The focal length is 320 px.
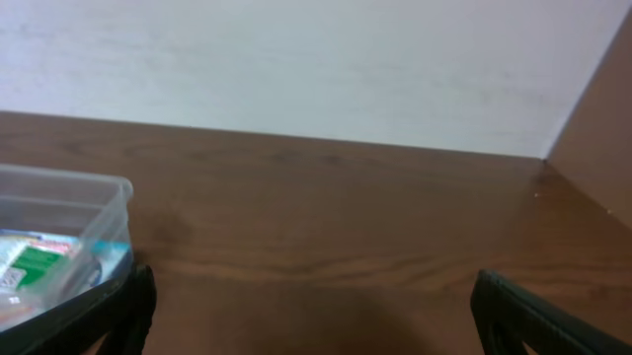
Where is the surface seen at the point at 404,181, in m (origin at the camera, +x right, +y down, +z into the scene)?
(0.151, 0.010, 0.530)

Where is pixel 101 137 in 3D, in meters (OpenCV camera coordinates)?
(-0.360, -0.066, 0.540)

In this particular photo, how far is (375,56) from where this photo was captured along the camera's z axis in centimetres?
55.5

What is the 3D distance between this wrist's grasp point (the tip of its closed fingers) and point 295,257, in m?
0.277

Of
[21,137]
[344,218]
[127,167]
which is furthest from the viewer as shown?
[21,137]

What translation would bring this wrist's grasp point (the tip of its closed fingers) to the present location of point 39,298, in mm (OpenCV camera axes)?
(-171, 42, 104)

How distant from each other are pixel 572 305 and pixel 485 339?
1.203ft

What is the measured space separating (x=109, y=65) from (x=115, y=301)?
591 mm

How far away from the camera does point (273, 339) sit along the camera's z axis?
28.2 cm

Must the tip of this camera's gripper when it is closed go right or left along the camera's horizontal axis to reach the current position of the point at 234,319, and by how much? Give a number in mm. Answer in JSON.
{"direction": "left", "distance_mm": 72}

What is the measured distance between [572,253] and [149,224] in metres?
0.546

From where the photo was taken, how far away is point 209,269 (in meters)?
0.338

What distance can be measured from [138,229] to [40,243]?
11.8 centimetres

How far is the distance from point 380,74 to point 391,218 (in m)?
0.273

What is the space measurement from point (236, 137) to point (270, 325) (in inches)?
15.08

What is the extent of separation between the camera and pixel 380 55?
555 millimetres

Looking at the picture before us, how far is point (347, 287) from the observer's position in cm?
33.7

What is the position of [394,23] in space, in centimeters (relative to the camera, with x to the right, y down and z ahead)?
(13.5, -25.4, 52.8)

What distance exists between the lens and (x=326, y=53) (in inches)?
21.58

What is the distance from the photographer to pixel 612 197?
53.1 centimetres

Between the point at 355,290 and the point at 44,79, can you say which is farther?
the point at 44,79

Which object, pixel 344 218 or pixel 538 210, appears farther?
pixel 538 210

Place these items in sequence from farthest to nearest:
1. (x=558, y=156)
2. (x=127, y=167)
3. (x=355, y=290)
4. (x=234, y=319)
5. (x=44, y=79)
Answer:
(x=558, y=156) → (x=44, y=79) → (x=127, y=167) → (x=355, y=290) → (x=234, y=319)

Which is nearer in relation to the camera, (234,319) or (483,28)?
(234,319)

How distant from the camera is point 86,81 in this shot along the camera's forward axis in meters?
0.552

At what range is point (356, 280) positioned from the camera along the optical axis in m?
0.346

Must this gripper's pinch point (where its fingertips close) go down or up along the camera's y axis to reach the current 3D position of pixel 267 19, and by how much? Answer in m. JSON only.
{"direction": "up", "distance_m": 0.288}
